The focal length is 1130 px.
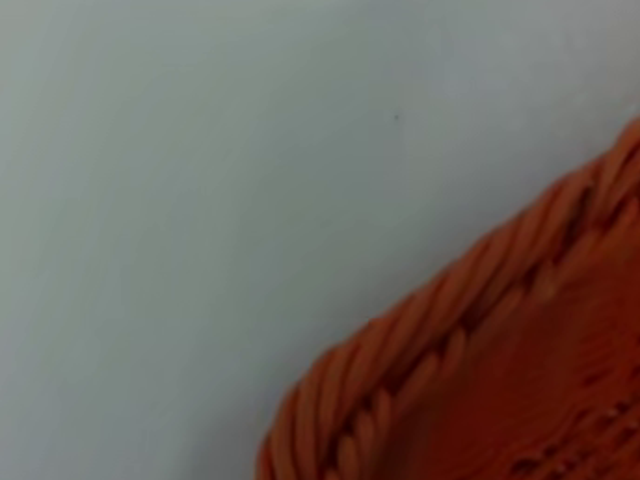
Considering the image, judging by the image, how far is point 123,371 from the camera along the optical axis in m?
0.24

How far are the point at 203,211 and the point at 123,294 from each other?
3.0 centimetres

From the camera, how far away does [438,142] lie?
11.97 inches

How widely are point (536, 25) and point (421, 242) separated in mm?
86

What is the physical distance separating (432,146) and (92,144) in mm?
91

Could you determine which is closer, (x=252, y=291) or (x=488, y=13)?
(x=252, y=291)

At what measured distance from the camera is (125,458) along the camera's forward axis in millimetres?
235

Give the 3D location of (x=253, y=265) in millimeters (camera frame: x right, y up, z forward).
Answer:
(-16, -6, 267)

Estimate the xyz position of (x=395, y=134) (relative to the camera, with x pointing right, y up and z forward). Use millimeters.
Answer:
(20, 27, 300)

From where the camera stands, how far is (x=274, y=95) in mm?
291

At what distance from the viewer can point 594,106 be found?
1.082ft

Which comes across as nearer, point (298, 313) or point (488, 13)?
point (298, 313)

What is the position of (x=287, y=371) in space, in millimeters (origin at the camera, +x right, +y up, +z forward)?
(-7, -30, 258)

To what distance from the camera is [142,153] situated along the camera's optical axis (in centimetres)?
26.9

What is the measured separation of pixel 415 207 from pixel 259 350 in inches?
2.41

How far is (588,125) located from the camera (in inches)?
12.83

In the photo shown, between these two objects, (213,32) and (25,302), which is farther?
(213,32)

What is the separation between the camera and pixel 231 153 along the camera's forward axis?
10.97 inches

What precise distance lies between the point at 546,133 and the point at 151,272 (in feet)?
0.41

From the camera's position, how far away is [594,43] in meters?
0.34

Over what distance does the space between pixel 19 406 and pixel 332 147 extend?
0.11m
